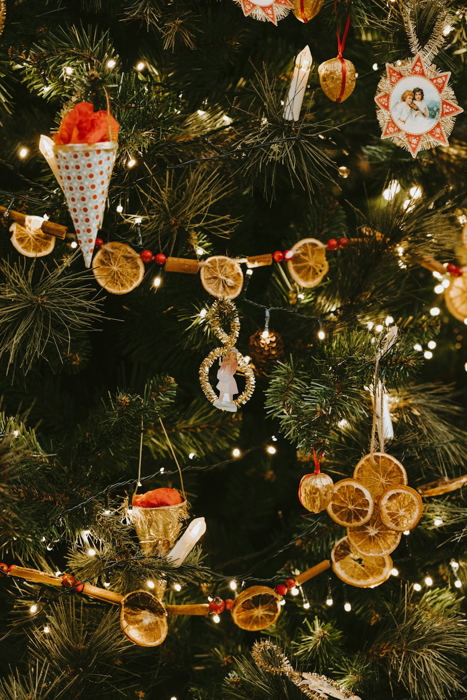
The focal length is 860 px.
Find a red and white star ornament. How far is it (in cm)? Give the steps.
Pixel: (416, 105)
Opposite edges: (405, 59), (426, 148)
Size in pixels = √((426 − 405)² + (148 − 59)²) = 91 px
True size ≈ 10.5 cm
Distance from the camera = focal length × true size ÷ size in pixels = 860 × 10.5 ÷ 91 = 99.2 cm
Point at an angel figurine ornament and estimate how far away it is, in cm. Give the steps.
Pixel: (227, 381)
Opposite edges: (225, 410), (230, 348)
Size in pixels = √((230 − 225)² + (410 − 348)²) = 62 px
True size ≈ 7.4 cm
Distance from the camera = focal length × true size ÷ size in pixels = 860 × 7.4 ÷ 62 = 102.6 cm
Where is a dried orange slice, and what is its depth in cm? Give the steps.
Pixel: (358, 565)
Opposite edges: (330, 554), (388, 577)
Size in pixels = √((388 − 330)² + (577 − 554)²) = 62 px
True size ≈ 7.4 cm
Distance from the camera = focal length × true size ÷ size in pixels = 860 × 7.4 ÷ 62 = 102.6 cm
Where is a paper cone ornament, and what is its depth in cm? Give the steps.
Pixel: (85, 186)
Opposite edges: (85, 144), (87, 266)
Size in pixels = √((87 − 85)² + (266 − 144)²) = 122 px
True size ≈ 12.0 cm
Distance from the camera = focal length × true size ÷ size in pixels = 860 × 12.0 ÷ 122 = 84.6 cm
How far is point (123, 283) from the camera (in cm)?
97.0
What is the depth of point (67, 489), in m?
0.935
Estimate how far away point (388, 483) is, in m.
0.974
